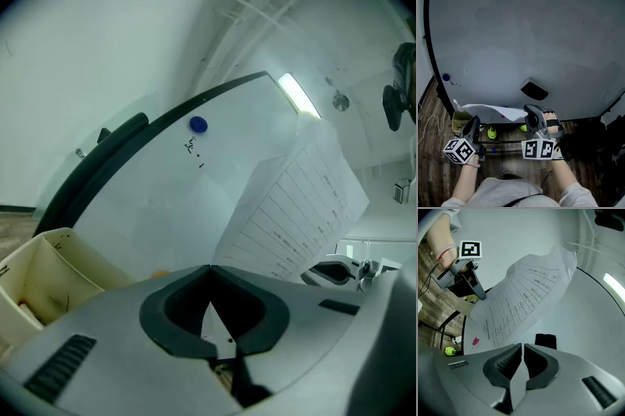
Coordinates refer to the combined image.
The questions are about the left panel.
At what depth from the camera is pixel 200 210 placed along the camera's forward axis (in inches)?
6.73

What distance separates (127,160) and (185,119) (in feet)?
0.351

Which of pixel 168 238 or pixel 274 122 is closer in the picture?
pixel 168 238

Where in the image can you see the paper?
[297, 212]

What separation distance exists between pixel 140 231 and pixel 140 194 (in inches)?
1.76

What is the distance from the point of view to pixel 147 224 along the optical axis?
0.461ft

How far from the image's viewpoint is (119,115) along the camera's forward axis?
123 millimetres

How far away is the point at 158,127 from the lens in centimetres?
14.6

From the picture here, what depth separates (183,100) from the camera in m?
0.162

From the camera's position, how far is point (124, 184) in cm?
12.9

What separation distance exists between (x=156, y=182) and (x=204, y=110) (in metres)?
0.151

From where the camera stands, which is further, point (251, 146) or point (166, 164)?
point (251, 146)

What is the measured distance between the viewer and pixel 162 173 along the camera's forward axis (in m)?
0.150

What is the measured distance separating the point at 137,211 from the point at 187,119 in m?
0.155

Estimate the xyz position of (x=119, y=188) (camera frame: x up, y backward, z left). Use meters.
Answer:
(0.023, -0.127, 0.105)

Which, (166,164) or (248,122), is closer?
(166,164)

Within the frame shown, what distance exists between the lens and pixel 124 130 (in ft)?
0.388

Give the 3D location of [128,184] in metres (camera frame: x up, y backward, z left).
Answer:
(0.029, -0.132, 0.097)
